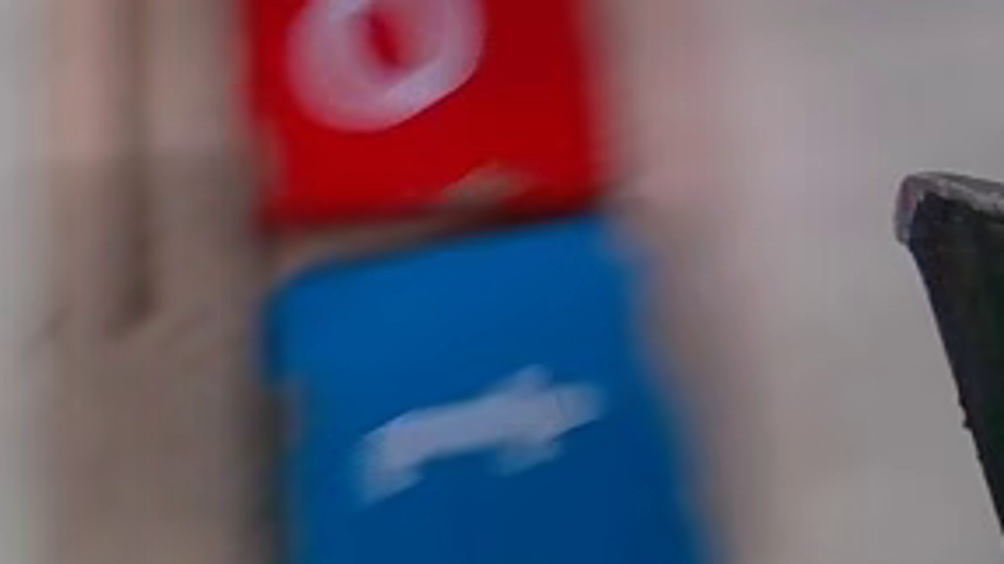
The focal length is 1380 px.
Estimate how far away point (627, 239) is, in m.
0.110
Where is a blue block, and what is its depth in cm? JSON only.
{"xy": [488, 474], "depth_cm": 10.4}
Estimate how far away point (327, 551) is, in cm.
10.3
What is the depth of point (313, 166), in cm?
11.1
